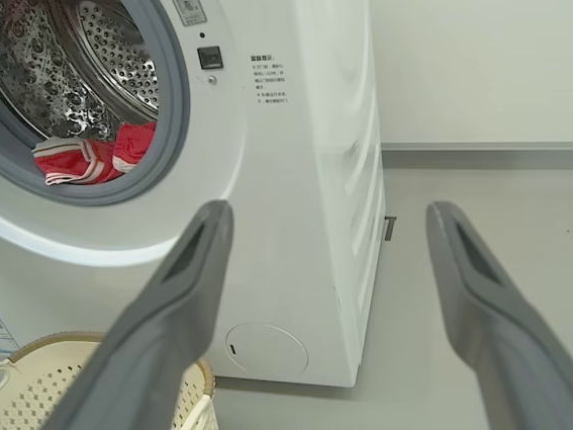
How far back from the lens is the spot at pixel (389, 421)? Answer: 0.60 meters
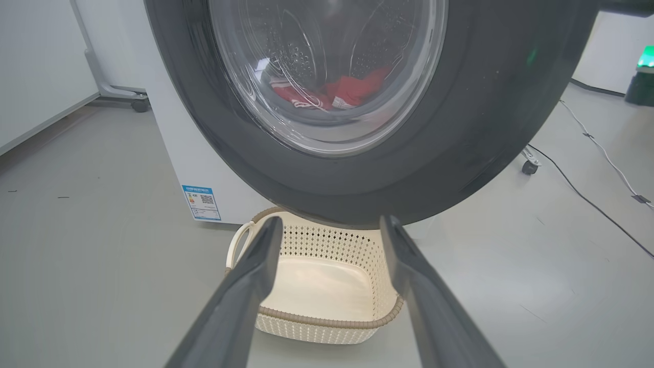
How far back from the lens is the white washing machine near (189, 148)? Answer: 0.40 meters
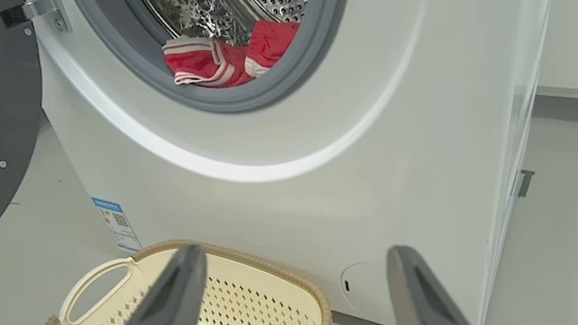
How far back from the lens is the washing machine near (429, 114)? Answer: 0.39 meters
